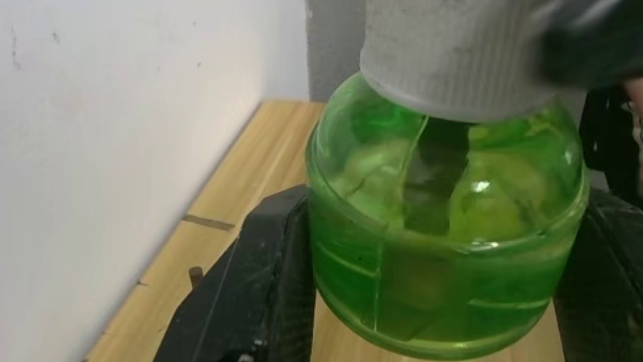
> Before the grasp: does the bottle at (446, 295) fit within a 2.4 cm grip aperture? True or false?
false
> Distance from the white cap at (449, 11) to the bottle at (446, 295)?
The distance is about 3.7 cm.
> How far away from the viewer does the white cap at (449, 11) sit?
5.3 cm from the camera.
